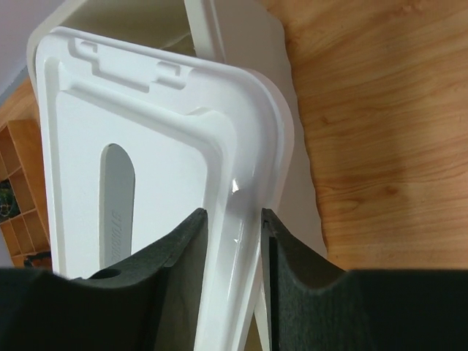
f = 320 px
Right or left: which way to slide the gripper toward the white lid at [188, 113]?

Hmm, left.

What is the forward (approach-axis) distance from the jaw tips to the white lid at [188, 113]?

Close to 0.047 m.

